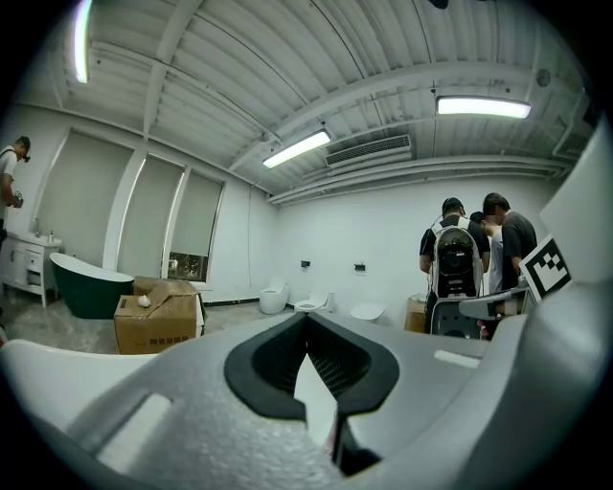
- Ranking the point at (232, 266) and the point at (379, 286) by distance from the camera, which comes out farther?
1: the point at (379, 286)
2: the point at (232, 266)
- 2
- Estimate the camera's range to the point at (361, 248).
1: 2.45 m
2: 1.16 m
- 1
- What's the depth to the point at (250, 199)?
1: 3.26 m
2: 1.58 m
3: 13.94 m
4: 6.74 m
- 1
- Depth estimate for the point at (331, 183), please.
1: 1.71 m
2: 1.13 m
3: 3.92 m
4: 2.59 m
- 4
